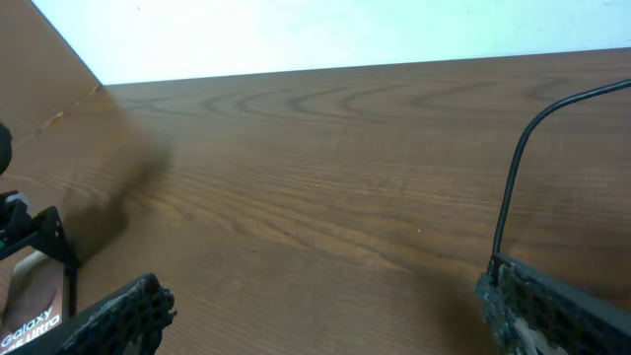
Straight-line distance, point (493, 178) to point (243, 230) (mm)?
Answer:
264
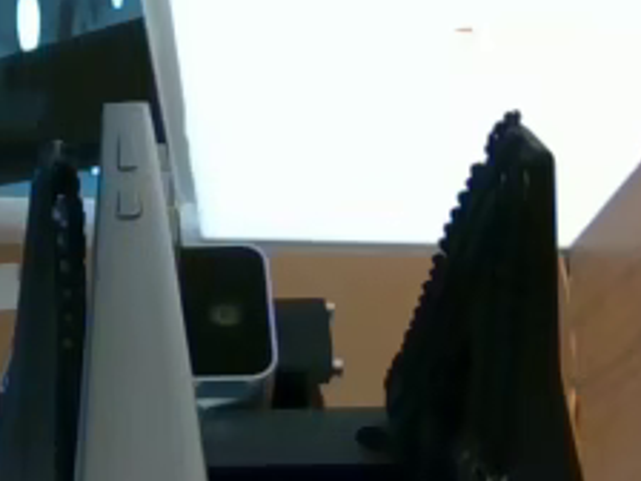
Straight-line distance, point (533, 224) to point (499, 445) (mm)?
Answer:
33
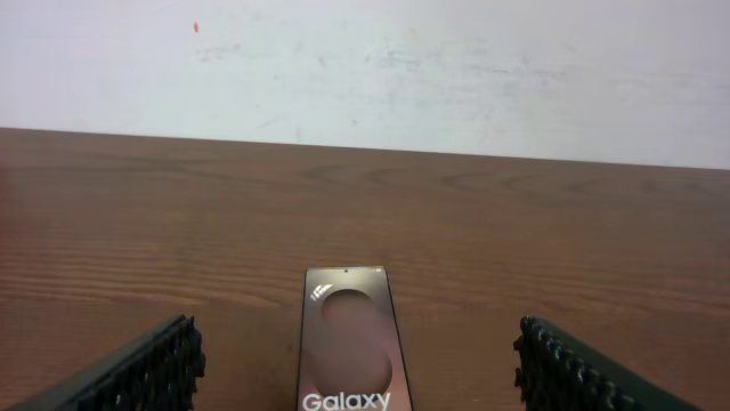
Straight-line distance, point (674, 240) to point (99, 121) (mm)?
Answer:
812
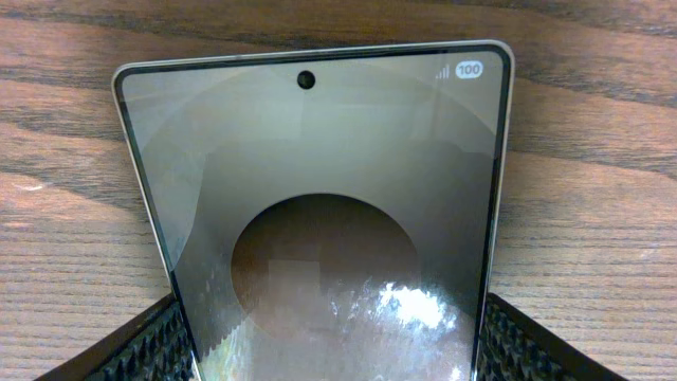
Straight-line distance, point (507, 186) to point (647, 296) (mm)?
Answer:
56
